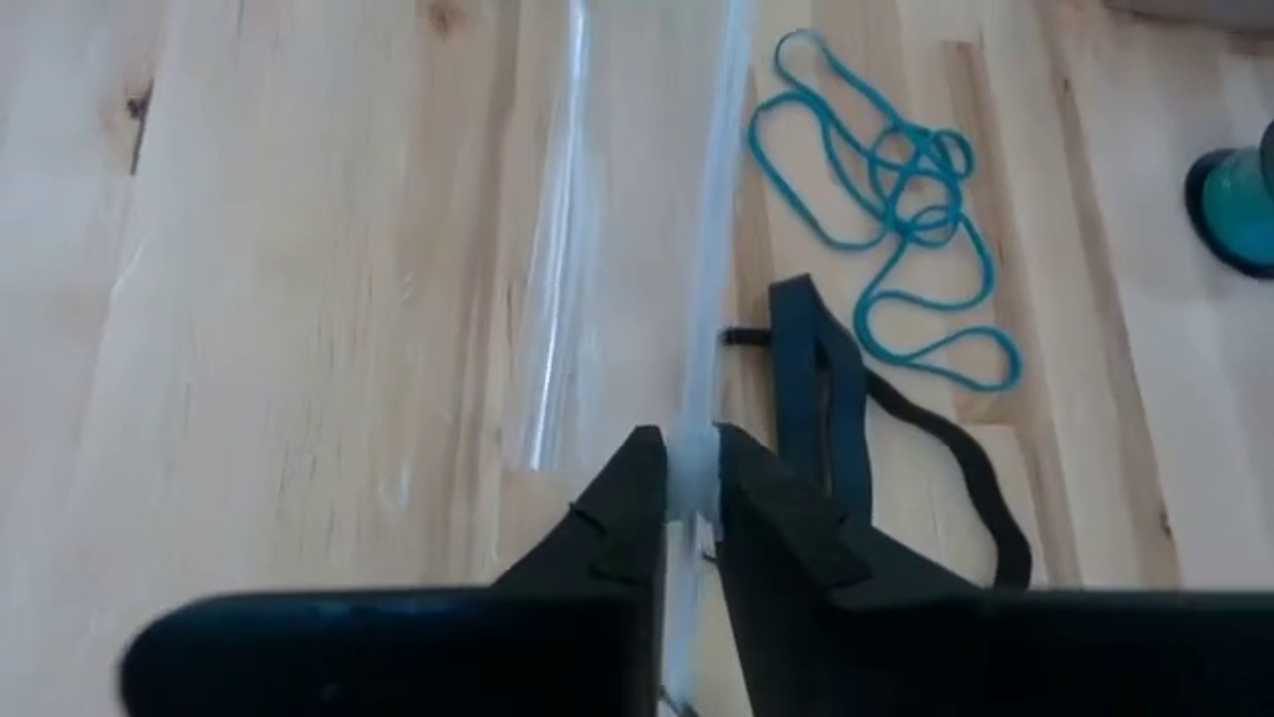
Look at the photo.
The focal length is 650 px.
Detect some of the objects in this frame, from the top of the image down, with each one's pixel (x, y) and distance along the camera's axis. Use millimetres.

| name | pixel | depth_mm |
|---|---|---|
| teal string | [876, 176] | 277 |
| teal and black object | [1229, 192] | 290 |
| clear plastic tube | [566, 230] | 248 |
| black elastic strap | [821, 379] | 237 |
| black cord | [978, 473] | 246 |

